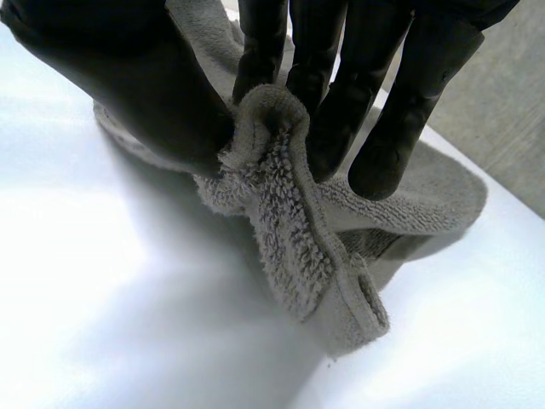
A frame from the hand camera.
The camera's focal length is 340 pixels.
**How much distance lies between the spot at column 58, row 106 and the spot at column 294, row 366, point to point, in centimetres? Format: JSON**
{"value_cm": 25.1}

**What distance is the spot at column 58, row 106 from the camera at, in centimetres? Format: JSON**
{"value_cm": 25.6}

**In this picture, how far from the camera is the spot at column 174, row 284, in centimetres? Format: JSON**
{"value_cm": 18.4}

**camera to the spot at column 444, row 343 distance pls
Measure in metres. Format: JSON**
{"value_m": 0.228}

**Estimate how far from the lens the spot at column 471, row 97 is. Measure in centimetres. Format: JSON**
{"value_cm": 60.0}

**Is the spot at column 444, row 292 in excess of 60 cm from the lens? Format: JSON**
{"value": false}

